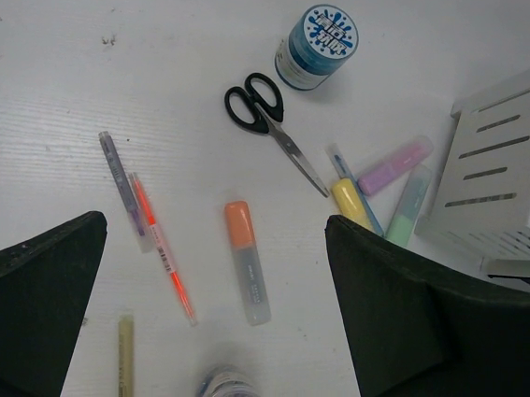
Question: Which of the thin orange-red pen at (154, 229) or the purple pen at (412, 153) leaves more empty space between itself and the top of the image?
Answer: The thin orange-red pen.

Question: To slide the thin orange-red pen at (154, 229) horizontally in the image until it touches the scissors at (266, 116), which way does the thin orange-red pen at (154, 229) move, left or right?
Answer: Right.

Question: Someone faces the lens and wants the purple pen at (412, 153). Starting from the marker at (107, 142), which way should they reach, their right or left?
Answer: Left.

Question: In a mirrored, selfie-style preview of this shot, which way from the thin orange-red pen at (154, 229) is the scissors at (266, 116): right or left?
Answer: Left.

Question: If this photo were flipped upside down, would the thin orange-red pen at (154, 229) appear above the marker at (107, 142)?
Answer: Yes.

